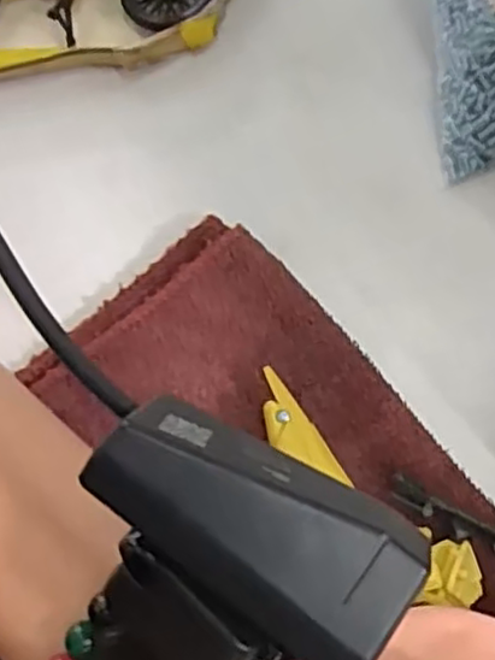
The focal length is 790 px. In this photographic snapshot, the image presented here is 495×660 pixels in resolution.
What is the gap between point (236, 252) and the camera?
0.909ft

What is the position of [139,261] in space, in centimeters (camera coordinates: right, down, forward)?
(-3.9, -2.5, 28.9)

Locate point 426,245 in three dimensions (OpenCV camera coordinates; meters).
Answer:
(0.065, -0.031, 0.284)

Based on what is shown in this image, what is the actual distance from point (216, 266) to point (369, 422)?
0.247 feet

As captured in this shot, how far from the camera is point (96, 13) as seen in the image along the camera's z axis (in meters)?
0.321

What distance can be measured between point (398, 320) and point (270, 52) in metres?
0.120

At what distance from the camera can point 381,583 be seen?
0.519ft

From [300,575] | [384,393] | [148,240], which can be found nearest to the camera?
[300,575]

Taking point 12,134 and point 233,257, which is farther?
point 12,134

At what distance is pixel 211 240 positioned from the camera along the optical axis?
0.911 ft

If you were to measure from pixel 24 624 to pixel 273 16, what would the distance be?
9.41 inches

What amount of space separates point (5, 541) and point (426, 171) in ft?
0.624

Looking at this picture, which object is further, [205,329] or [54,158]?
[54,158]

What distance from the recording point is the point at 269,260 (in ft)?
0.911

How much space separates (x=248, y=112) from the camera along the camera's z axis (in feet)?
0.992

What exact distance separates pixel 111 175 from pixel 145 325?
0.225 ft

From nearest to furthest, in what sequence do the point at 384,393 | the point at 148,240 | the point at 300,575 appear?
1. the point at 300,575
2. the point at 384,393
3. the point at 148,240

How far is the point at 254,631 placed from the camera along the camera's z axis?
161mm

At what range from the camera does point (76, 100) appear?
0.315m

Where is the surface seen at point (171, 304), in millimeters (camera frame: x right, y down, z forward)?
(-26, -9, 276)

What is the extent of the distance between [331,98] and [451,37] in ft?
0.162

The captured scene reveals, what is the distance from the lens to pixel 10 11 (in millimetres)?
321

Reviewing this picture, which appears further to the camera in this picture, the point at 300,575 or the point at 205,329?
the point at 205,329
